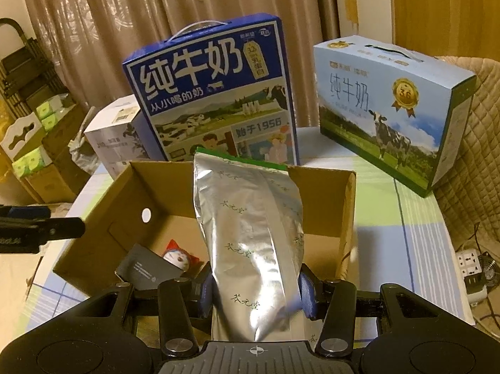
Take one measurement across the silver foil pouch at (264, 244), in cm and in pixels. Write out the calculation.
Physical size ≈ 4.9 cm
Edge pixels: (208, 250), (303, 241)
Size in pixels = √((303 − 208)² + (250 − 241)²) = 95 px
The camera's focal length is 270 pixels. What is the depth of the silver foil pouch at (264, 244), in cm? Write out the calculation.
Depth = focal length × physical size ÷ size in pixels = 270 × 4.9 ÷ 95 = 13.9 cm
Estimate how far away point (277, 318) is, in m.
0.11
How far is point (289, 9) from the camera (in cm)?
99.7
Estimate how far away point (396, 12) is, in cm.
35.0
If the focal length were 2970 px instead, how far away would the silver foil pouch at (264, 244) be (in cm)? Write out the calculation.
Depth = focal length × physical size ÷ size in pixels = 2970 × 4.9 ÷ 95 = 153.2 cm
